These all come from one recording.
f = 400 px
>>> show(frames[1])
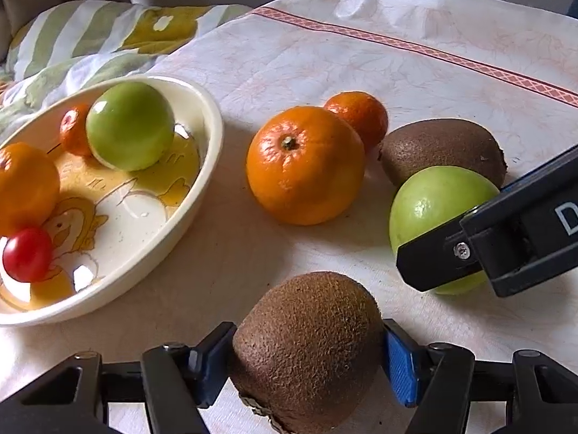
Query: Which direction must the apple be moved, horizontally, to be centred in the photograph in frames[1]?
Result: left
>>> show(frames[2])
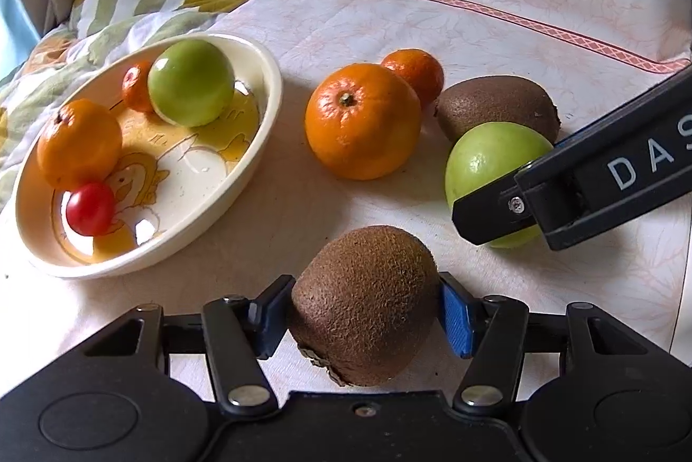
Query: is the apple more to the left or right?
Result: right
